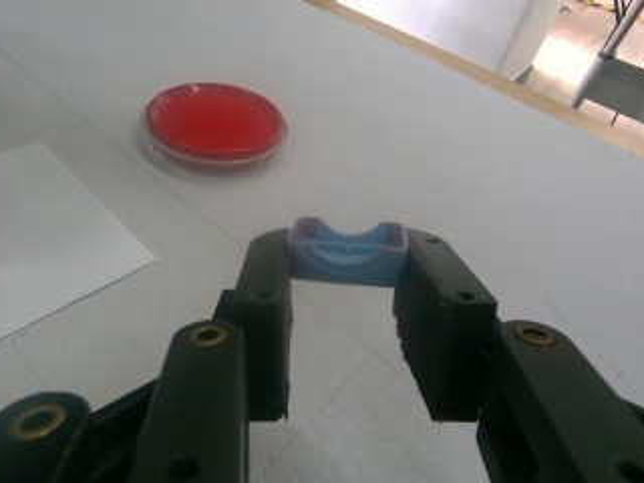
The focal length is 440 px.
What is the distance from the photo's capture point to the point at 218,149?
0.725 feet

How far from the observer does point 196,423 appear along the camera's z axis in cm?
4.5

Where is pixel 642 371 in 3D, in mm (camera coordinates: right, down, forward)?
(138, 56, 193)

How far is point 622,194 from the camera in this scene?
0.29 metres

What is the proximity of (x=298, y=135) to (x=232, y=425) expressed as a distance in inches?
9.53

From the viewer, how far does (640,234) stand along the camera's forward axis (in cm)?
26.7

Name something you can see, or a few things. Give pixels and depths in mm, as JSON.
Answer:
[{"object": "shallow blue cap", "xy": [347, 250], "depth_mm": 84}]

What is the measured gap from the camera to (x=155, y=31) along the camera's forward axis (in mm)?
338

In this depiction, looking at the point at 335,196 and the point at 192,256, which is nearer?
the point at 192,256

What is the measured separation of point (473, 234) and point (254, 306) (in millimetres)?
196

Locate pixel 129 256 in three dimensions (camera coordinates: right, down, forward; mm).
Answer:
(-81, 6, 180)

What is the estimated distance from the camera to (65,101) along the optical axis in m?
0.25

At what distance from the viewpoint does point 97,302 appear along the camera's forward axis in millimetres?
162

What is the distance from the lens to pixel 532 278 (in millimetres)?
221

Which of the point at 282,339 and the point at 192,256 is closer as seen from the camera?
the point at 282,339

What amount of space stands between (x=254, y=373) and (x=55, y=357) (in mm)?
114

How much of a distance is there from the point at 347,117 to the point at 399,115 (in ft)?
0.14
